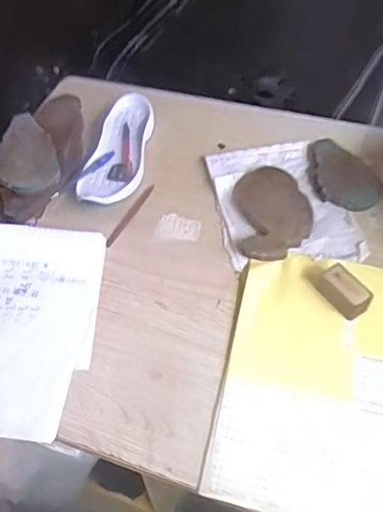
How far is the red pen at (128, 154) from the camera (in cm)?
90.5
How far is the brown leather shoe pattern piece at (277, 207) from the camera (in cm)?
79.9
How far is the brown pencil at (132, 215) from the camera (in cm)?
83.3
